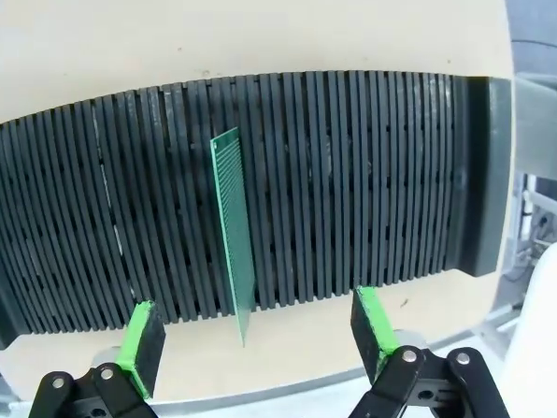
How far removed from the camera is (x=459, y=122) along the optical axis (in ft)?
0.807

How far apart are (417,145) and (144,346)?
0.753 ft

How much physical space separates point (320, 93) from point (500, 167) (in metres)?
0.166

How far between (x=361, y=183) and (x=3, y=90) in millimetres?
290

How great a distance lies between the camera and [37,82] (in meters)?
0.194

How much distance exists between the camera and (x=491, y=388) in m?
0.074

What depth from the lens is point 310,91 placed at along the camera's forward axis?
219 millimetres

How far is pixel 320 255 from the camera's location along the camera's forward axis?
256mm

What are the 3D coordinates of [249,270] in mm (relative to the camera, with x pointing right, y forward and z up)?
(-21, 237, -44)

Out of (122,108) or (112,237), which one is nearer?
(122,108)

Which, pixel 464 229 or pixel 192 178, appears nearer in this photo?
pixel 192 178

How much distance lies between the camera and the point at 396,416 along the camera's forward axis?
0.231 ft

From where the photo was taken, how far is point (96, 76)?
0.205 meters

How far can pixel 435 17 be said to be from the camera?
239mm

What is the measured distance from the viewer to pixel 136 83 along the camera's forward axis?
0.699 feet

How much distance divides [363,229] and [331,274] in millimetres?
45

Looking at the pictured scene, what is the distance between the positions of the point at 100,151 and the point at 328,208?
0.545ft

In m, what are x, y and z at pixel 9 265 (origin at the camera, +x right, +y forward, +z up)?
(-0.213, 0.206, -0.043)

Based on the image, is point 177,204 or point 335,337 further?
point 335,337

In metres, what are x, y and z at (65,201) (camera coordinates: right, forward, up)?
(-0.149, 0.205, 0.006)

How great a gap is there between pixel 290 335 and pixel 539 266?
376mm
